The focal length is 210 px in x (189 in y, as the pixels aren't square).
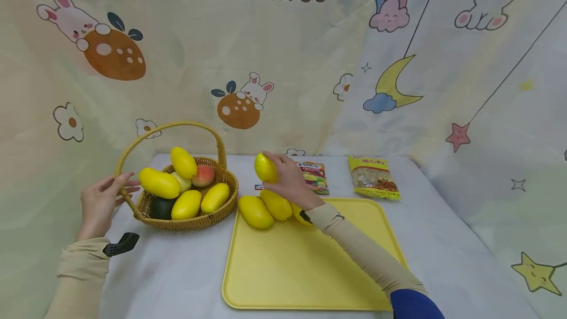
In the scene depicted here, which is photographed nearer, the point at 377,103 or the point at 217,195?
the point at 217,195

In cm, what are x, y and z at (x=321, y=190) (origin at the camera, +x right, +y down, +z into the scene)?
(12.6, 11.1, 65.7)

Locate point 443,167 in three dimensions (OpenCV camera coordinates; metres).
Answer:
(0.542, 0.030, 0.695)

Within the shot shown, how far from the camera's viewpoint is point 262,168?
0.483 meters

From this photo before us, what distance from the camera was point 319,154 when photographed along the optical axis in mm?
823

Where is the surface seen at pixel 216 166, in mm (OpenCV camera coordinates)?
(-203, 26, 639)

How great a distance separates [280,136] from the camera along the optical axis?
2.406ft

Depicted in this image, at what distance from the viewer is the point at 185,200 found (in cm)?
54.5

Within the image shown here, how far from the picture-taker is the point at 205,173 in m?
0.623

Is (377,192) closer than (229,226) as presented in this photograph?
No

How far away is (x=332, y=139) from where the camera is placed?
0.767 metres

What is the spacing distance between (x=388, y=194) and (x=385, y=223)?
0.122 m

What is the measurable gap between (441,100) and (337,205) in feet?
1.619

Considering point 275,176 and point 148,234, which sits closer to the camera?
point 275,176

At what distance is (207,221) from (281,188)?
0.234 metres

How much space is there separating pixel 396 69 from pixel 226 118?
53.0cm

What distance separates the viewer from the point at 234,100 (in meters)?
0.618

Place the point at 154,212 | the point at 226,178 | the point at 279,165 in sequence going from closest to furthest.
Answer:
the point at 279,165
the point at 154,212
the point at 226,178

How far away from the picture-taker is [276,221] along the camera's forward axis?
22.23 inches

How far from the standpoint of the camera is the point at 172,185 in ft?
1.732

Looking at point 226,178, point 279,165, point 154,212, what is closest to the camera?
point 279,165

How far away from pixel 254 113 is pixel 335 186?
0.372m

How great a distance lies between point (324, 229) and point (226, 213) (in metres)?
0.280
